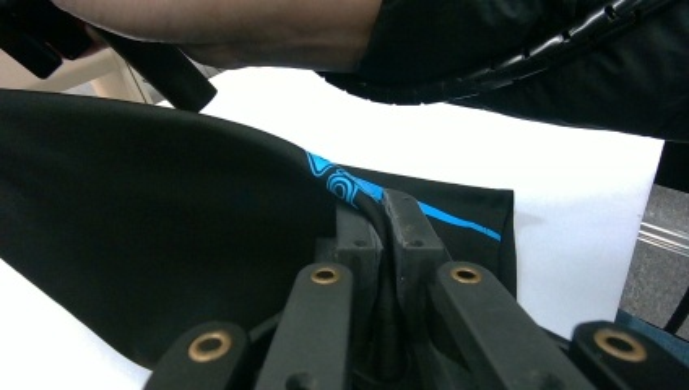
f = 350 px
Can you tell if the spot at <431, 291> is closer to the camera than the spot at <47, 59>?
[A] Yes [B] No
A
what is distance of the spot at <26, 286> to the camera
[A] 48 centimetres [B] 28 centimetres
B
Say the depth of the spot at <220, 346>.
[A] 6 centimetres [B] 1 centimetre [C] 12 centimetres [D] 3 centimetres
A
